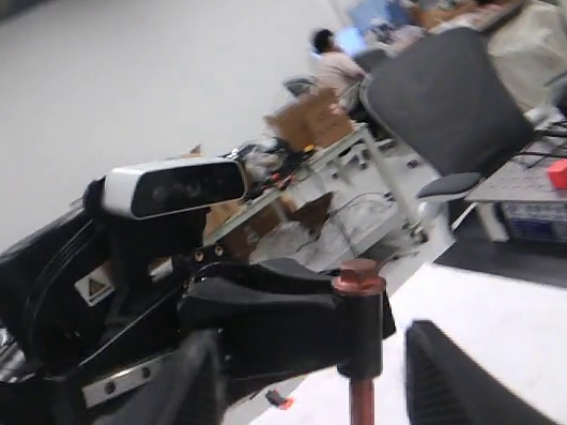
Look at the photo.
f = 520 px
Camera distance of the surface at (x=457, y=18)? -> 370.3 cm
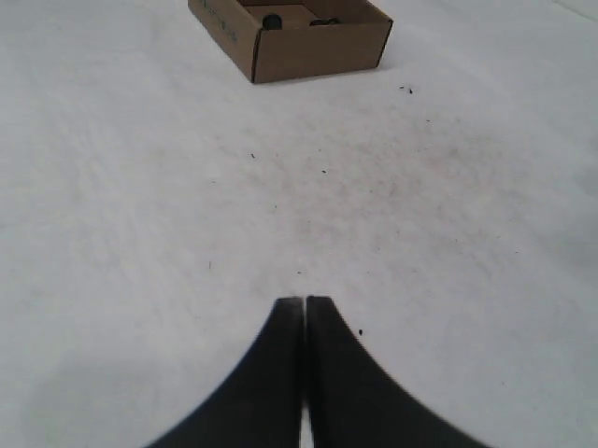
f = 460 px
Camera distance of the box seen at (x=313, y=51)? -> 43.0 cm
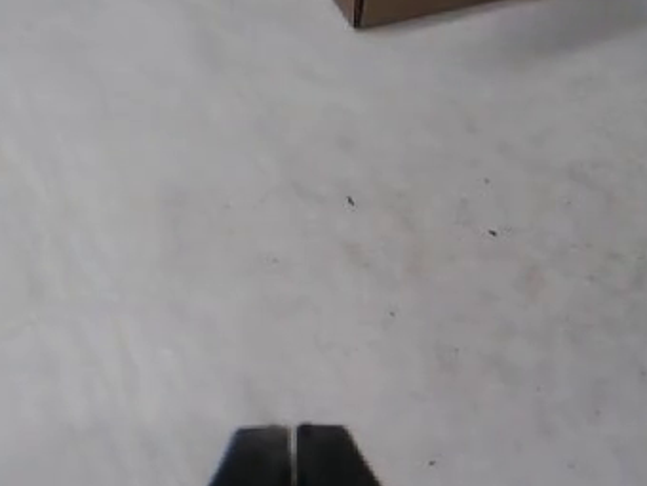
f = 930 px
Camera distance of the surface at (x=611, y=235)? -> 37.0 cm
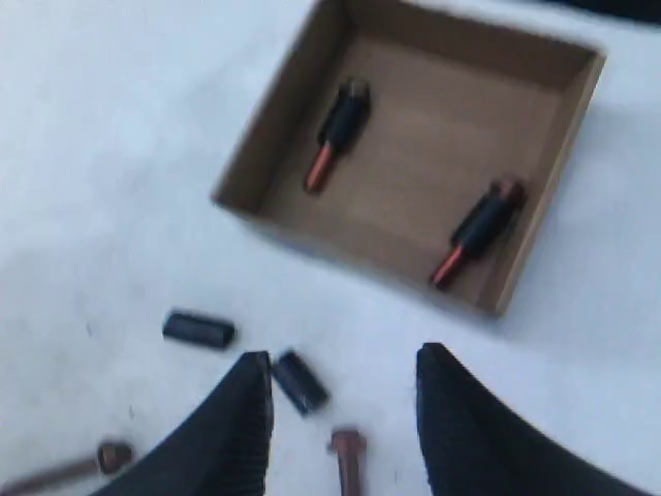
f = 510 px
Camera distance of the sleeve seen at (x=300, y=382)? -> 23.8 cm
